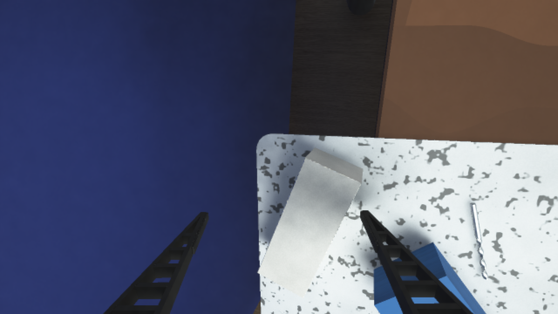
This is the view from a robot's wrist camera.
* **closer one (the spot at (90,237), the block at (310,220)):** the block at (310,220)
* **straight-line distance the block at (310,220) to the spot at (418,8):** 13.8 centimetres
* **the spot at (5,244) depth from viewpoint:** 25.3 centimetres
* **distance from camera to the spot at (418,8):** 16.0 centimetres
